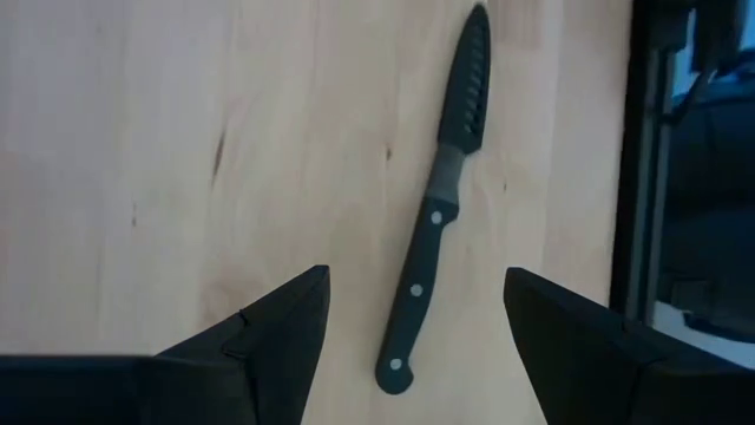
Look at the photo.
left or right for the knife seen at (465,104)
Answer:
From what I can see, right.
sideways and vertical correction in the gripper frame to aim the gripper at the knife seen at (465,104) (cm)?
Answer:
It's 3.5 cm to the right and 4.2 cm up.
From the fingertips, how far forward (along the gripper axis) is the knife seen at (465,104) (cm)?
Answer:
Looks like 11.8 cm.
